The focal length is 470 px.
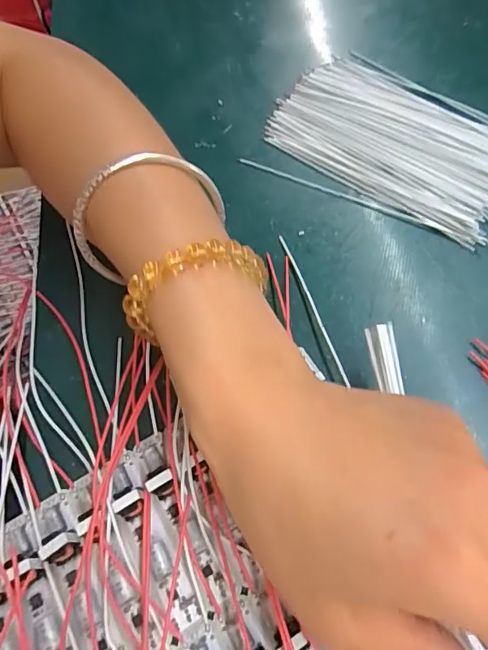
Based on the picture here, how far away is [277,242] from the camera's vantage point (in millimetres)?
258

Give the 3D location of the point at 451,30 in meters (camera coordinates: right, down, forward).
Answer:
(0.139, -0.197, 0.300)

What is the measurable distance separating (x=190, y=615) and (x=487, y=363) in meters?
0.16

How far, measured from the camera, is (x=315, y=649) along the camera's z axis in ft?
0.56

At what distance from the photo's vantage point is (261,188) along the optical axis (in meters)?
0.28

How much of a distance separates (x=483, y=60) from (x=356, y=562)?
31.1cm

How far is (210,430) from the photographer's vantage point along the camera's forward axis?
15.2cm

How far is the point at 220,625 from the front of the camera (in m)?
0.18

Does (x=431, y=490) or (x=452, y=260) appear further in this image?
(x=452, y=260)

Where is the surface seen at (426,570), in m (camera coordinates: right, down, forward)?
(0.046, 0.061, 0.113)

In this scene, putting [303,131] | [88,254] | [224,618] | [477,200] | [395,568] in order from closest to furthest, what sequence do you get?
1. [395,568]
2. [224,618]
3. [88,254]
4. [477,200]
5. [303,131]

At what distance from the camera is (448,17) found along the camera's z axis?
306 mm

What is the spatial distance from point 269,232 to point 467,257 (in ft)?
0.35

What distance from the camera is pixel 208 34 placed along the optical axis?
350 millimetres

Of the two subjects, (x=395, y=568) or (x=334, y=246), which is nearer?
(x=395, y=568)

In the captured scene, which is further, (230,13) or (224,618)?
(230,13)

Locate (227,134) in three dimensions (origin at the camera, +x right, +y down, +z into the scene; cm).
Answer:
(-0.8, -11.9, 29.8)

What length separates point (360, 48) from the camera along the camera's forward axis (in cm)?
31.2

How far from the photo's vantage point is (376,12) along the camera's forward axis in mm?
322

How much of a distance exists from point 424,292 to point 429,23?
20.5 centimetres

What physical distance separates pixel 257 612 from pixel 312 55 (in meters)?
0.31

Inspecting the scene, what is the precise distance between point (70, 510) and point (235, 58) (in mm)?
293

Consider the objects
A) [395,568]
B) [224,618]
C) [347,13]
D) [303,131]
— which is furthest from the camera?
[347,13]
